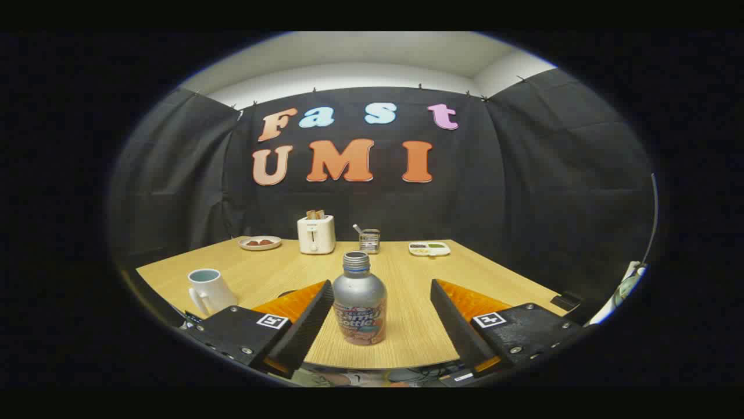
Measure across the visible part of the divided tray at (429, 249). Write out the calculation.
Physical span ~ 15.3 cm
Edge pixels: (408, 249), (450, 249)
Apparent span = 450 - 408 = 42 px
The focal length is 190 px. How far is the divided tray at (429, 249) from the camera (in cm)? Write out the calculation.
Depth = focal length * physical span / apparent span = 190 * 15.3 / 42 = 69.2 cm
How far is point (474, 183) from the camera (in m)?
0.83
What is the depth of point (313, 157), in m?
0.83
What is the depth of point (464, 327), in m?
0.07
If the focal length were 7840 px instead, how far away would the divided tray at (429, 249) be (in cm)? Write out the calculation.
Depth = focal length * physical span / apparent span = 7840 * 15.3 / 42 = 2856.0 cm
